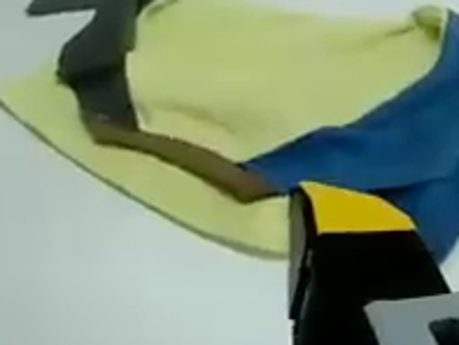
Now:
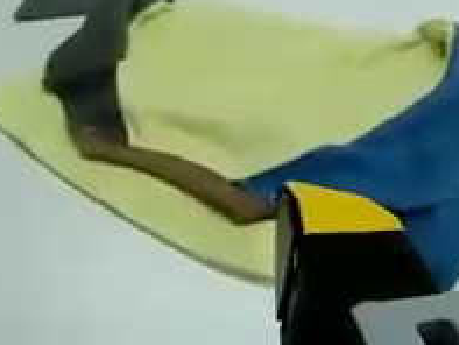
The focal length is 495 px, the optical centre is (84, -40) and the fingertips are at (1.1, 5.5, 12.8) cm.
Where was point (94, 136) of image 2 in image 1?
[106, 123]
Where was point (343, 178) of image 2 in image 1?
[340, 159]
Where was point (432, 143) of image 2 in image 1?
[425, 124]
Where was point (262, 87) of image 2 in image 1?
[264, 74]
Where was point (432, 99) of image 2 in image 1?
[425, 82]
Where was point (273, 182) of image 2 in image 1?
[275, 163]
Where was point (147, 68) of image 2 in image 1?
[155, 59]
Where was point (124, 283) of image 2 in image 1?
[138, 260]
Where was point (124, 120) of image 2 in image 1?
[134, 108]
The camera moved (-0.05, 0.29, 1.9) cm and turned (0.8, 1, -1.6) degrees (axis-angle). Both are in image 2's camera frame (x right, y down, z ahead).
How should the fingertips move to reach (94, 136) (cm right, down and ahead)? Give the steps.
In image 1: (106, 123)
Lens distortion: small
With the camera's turn undone = (106, 123) rotated by (-0.8, -1, 1.6) degrees = (93, 131)
Disparity in y = 131 - 136 = -5 px, too small to triangulate
Depth by eye ~ 33.1 cm
Right of the camera ~ 0.7 cm
Down from the camera ~ 12.3 cm
Offset = (right, down, depth) - fingertips = (0.7, 12.3, 33.1) - (1.1, 5.5, 12.8) = (-0.4, 6.8, 20.3) cm
Would the fingertips close on that exact spot? no
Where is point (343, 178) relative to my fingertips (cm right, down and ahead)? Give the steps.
In image 1: (340, 159)
Lens distortion: too large to triangulate
Depth by eye ~ 23.5 cm
Right of the camera ~ 14.8 cm
Down from the camera ~ 12.5 cm
Offset = (right, down, depth) - fingertips = (14.8, 12.5, 23.5) - (1.1, 5.5, 12.8) = (13.7, 7.0, 10.7) cm
Would the fingertips close on that exact spot? no
